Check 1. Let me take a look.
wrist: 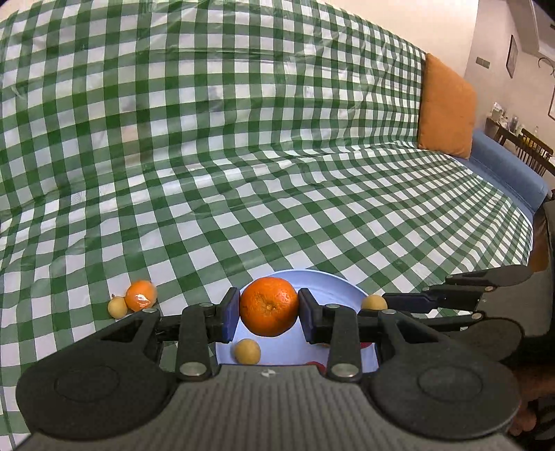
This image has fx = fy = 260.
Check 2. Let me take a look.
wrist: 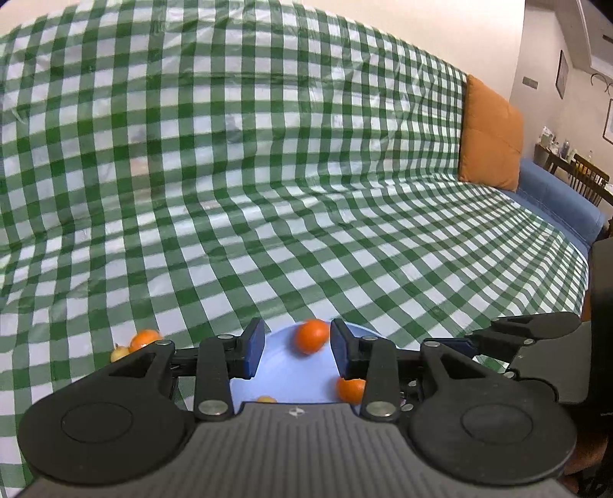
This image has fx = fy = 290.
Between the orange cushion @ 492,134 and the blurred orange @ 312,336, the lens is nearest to the blurred orange.
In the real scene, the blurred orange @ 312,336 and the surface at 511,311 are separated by 37 cm, point to point.
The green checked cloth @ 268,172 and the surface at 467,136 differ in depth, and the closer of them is the green checked cloth @ 268,172.
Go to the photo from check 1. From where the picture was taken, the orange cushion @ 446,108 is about 84 cm away.
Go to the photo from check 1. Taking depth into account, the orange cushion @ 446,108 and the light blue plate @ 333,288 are 106 cm apart.
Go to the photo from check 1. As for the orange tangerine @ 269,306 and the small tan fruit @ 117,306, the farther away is the small tan fruit.
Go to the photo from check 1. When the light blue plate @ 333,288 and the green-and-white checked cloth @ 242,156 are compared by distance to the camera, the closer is the light blue plate.
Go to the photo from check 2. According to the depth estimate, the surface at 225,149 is 50 cm from the camera.
